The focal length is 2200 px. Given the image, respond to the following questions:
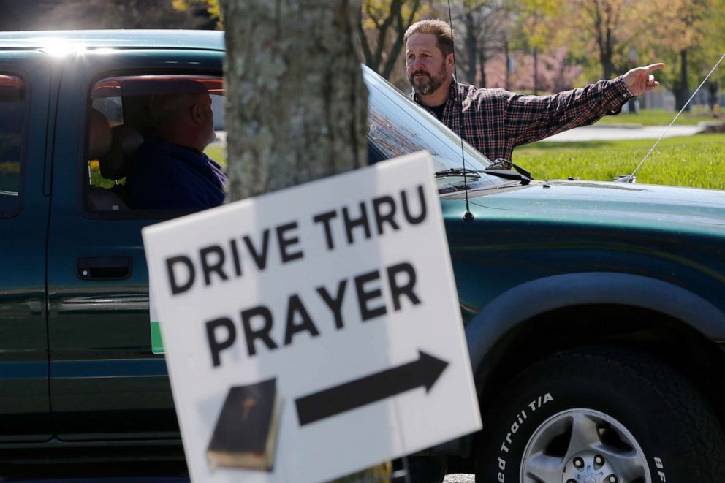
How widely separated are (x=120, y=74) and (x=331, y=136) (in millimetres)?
3569

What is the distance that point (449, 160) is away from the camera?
329 inches

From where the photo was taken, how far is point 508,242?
701 centimetres

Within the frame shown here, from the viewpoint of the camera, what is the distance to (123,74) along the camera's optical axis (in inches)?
303

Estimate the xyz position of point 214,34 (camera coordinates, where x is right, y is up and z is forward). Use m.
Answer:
(-0.56, 0.78, 8.31)

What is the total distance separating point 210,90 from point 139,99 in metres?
0.30

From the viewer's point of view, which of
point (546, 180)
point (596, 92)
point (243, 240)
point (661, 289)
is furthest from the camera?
point (596, 92)

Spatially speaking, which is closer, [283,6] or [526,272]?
[283,6]

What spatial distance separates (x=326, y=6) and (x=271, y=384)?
0.73 meters

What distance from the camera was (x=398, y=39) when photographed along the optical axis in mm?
46750

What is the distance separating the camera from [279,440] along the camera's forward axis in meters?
4.07

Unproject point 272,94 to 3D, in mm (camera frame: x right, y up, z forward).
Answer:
(-171, 280, 4199)

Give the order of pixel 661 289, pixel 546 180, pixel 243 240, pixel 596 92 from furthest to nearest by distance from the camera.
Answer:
1. pixel 596 92
2. pixel 546 180
3. pixel 661 289
4. pixel 243 240

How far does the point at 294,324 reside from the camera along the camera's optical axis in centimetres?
405

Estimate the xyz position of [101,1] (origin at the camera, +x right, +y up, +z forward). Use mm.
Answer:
(-8831, 8127, 74375)

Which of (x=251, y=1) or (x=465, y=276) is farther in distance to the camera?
(x=465, y=276)

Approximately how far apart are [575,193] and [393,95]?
1.12 metres

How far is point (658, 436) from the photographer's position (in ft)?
21.8

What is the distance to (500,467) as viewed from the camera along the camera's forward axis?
7.08 metres

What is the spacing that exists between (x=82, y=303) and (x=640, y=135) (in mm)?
63730

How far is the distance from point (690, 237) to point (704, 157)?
15.2 m

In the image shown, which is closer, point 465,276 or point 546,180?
point 465,276

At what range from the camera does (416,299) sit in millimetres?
4117
